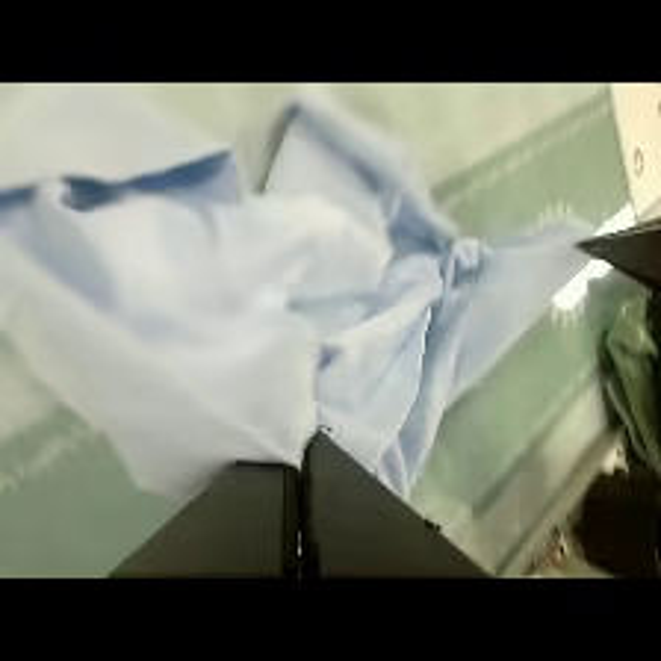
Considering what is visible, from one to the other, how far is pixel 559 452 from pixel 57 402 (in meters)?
0.503

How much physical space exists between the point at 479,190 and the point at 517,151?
8.0 cm

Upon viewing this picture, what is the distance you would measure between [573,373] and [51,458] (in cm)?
53.7

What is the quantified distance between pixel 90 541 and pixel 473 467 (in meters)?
0.340

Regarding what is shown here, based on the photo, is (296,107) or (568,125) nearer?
(296,107)

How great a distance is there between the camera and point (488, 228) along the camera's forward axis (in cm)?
62.6

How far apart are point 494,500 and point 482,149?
1.019ft

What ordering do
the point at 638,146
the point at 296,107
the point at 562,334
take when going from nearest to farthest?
the point at 296,107, the point at 562,334, the point at 638,146

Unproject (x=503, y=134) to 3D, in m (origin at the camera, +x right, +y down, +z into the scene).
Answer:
(0.179, -0.191, 0.651)

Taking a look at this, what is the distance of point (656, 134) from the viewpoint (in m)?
0.875

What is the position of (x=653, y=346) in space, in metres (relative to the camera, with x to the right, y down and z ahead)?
(0.353, 0.005, 0.725)

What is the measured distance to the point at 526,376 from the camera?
665mm

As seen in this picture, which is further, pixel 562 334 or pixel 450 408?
pixel 562 334

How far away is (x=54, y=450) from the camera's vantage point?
373 mm

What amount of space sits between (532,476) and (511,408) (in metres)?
0.070

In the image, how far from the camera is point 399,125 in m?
0.554

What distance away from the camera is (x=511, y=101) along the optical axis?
2.177 feet

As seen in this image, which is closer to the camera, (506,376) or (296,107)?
(296,107)

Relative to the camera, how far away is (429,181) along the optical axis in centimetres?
57.6

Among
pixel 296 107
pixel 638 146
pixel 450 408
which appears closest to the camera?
pixel 296 107

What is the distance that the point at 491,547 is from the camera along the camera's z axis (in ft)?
2.017

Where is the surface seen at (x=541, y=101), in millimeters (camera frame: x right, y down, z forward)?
(231, -238, 700)

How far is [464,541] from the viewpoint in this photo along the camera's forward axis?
59.1cm
